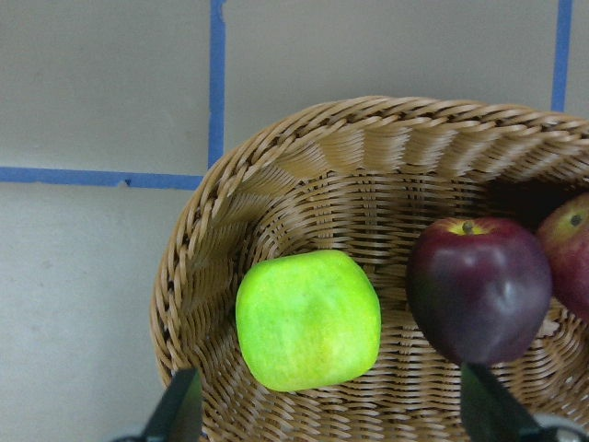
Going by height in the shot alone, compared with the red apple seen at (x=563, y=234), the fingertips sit lower.
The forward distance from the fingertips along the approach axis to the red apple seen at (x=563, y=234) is 8.4 cm.
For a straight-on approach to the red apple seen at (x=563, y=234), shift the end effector 13.7 cm right and 4.1 cm up.
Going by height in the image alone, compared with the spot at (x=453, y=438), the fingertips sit higher.
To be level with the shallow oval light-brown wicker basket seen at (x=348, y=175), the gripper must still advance 12.2 cm.
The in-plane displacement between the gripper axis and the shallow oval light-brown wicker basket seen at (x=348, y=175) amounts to 2.1 cm right and 7.4 cm up.
